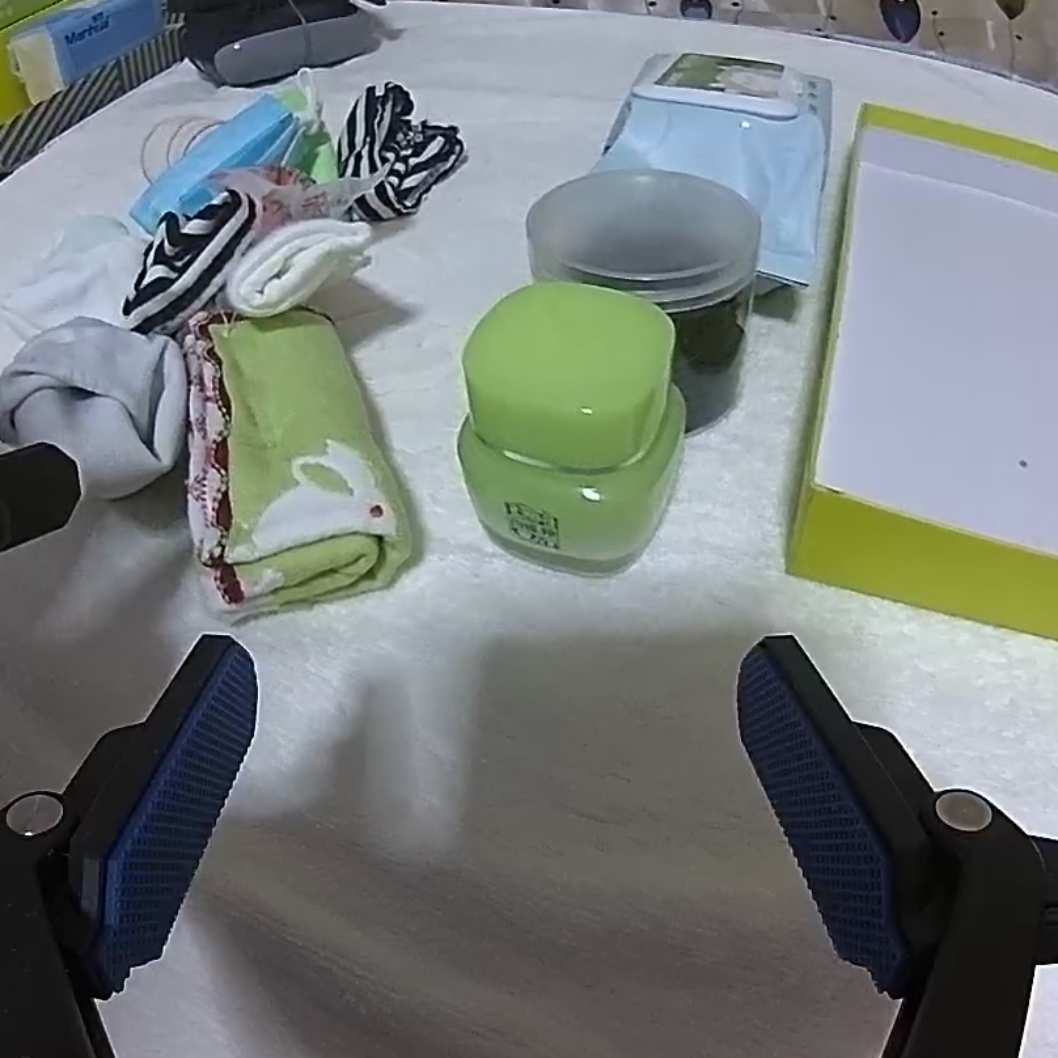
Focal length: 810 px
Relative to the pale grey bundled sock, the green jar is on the right in the image.
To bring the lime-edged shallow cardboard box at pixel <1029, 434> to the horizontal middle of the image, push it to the left.
